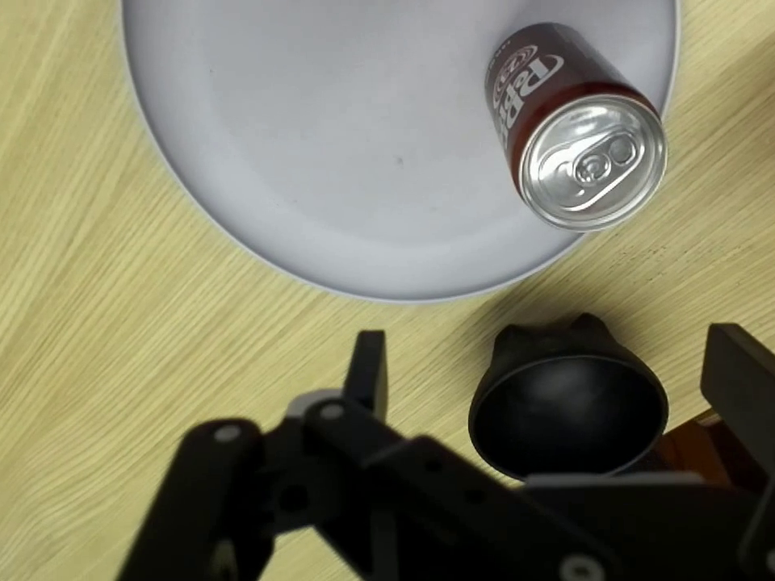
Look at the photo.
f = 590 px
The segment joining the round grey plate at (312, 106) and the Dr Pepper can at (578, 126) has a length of 15.9 centimeters.
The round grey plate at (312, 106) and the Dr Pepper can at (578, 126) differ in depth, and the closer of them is the Dr Pepper can.
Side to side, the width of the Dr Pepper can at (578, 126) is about 5.2 centimeters.
